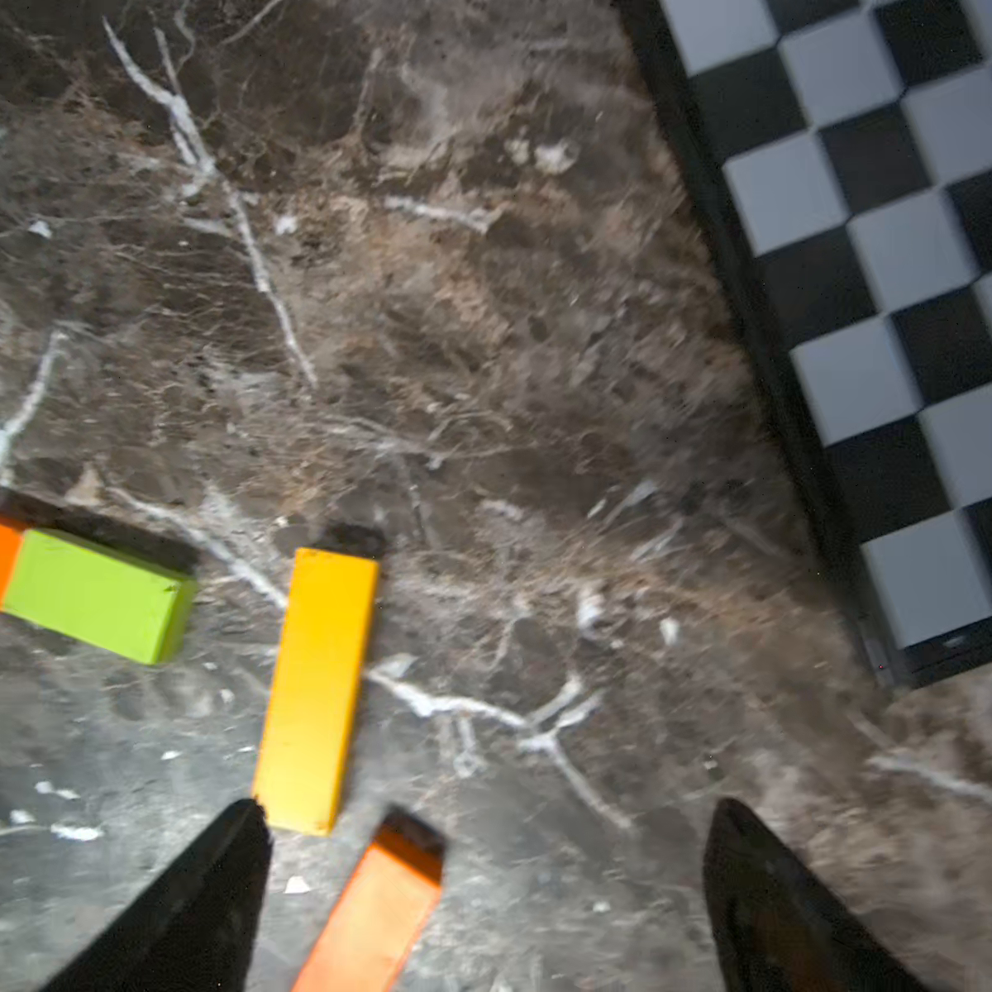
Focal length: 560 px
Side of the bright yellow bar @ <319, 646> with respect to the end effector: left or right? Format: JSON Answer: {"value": "left"}
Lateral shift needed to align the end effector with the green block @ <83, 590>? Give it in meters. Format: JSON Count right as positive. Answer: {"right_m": -0.145}
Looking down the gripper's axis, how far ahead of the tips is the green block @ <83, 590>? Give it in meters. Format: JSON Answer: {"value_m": 0.103}
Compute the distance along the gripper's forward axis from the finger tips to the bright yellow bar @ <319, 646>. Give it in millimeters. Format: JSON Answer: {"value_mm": 93}
